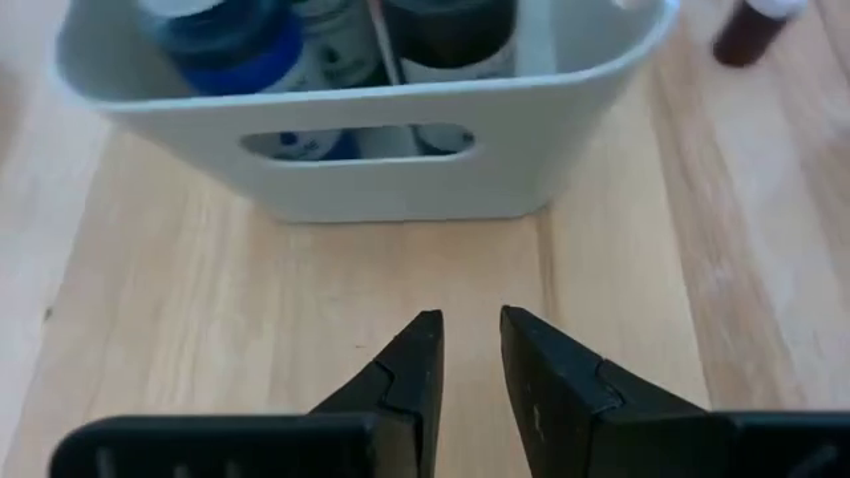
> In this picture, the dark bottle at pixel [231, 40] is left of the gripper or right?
left
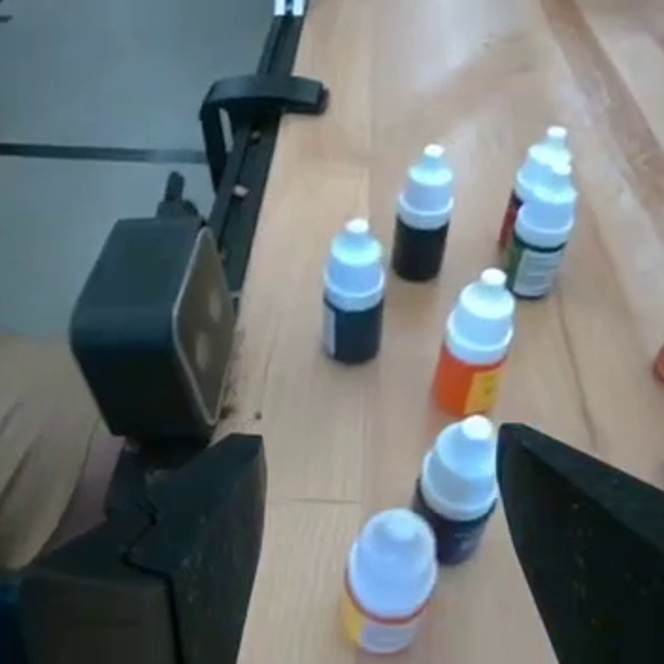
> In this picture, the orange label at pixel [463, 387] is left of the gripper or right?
right
